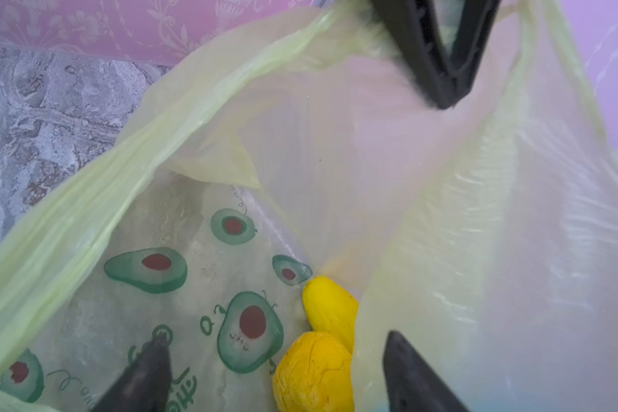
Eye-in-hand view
Is the yellow fruit at [330, 304] sitting left or right of the fingertips? Reply in plain English.
My answer: right.
Is the wrinkled yellow-orange fruit at [311, 382] sitting left or right of the fingertips? Reply in plain English.
My answer: right.
Quick one: in the hand's frame, is the wrinkled yellow-orange fruit at [311, 382] up or down from the tool line, and how far, in m? Reply in plain English.
Shift 0.145 m down to line up.
Would the hand remain short of the wrinkled yellow-orange fruit at [311, 382] following a 0.1 m forward move along its axis? True or false?
false
Quick check: fingertips to the yellow fruit at [330, 304], along the approach axis, how far, in m? Reply in plain English.
0.149 m from the fingertips.
